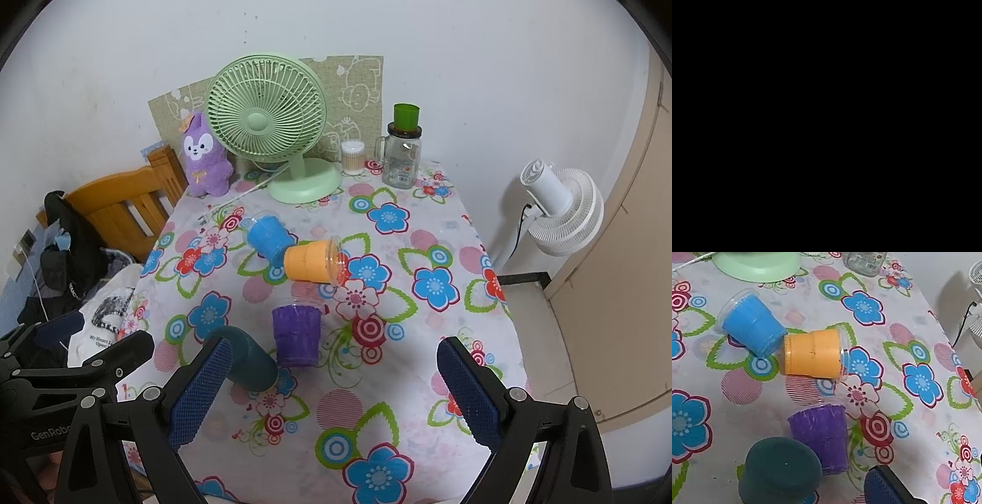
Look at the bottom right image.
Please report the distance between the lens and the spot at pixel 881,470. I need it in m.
0.11m.

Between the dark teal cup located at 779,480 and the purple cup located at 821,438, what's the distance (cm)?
9cm.

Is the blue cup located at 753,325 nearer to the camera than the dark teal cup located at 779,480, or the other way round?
The dark teal cup.

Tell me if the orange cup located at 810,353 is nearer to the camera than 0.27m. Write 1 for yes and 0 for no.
0

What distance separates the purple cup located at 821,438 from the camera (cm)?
31cm.

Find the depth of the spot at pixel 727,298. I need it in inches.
18in.

